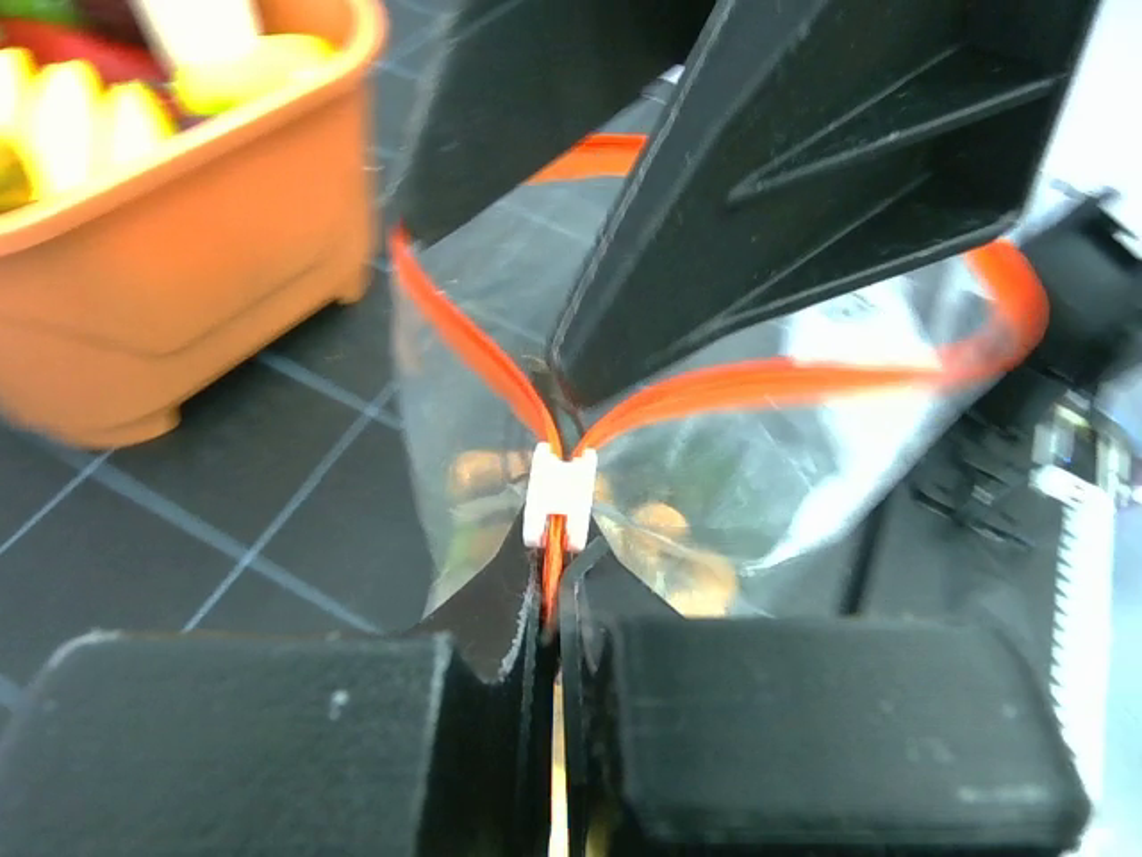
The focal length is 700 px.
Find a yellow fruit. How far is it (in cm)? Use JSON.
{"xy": [282, 58], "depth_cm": 36.7}
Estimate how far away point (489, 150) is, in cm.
14.6
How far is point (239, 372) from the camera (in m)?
0.427
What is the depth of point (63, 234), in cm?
26.6
